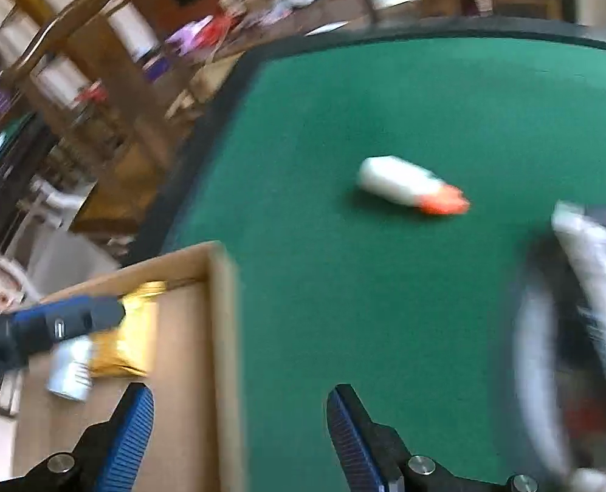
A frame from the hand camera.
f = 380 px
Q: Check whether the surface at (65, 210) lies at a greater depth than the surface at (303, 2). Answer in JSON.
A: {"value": true}
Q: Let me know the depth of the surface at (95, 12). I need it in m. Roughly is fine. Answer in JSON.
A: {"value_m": 0.55}
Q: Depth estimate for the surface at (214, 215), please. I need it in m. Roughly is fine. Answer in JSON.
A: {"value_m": 0.35}
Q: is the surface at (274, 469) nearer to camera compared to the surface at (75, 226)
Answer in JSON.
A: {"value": true}
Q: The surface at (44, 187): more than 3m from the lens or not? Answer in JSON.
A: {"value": false}
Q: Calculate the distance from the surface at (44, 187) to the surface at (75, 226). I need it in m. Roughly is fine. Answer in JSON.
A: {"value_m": 0.83}
